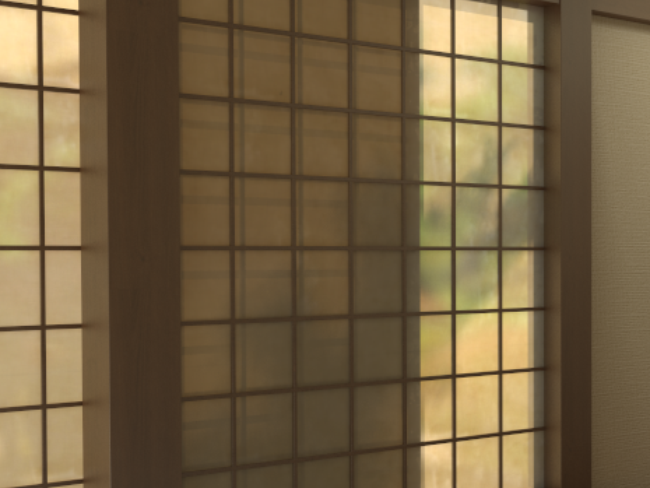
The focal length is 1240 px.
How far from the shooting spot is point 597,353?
5.31m

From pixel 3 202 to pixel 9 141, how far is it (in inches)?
7.3

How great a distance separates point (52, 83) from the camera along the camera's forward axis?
396 cm

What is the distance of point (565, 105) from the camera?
16.7 feet

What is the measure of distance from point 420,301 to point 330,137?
2.41 ft

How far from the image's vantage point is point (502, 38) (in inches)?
197

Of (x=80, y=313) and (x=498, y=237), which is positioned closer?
(x=80, y=313)

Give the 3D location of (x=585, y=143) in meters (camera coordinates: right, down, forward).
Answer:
(1.09, -0.42, 5.16)

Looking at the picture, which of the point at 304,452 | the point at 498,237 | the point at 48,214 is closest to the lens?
the point at 48,214

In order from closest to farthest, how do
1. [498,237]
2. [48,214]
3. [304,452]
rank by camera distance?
[48,214], [304,452], [498,237]

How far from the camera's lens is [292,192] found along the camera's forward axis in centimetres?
437

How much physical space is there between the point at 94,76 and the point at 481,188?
5.60 feet

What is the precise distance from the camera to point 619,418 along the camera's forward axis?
5395 mm

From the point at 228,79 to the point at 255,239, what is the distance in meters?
0.55

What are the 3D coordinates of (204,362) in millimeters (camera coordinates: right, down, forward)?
(-402, 398, 4150)

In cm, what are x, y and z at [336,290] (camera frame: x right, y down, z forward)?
(4, 17, 448)

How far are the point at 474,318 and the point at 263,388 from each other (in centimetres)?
103

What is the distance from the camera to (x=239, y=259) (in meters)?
4.24

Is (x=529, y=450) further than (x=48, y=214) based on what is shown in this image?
Yes

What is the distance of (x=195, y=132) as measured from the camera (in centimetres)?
414

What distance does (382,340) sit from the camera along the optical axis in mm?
4610

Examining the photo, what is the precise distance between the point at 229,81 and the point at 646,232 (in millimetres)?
2237

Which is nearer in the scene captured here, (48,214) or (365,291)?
(48,214)
